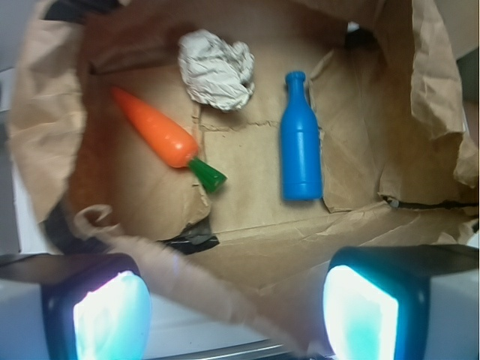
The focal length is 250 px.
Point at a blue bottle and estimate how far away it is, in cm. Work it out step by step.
Position in the image: (298, 127)
Edge pixels: (296, 71), (302, 199)
Apparent size = √((302 - 296)² + (199 - 71)²) = 128 px
Actual size ≈ 10.8 cm
Depth = focal length × actual size / apparent size = 250 × 10.8 / 128 = 21.1 cm
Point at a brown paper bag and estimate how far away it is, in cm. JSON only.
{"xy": [385, 97], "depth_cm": 20.9}
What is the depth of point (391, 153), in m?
0.210
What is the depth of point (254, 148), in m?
0.221
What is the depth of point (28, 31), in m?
0.105
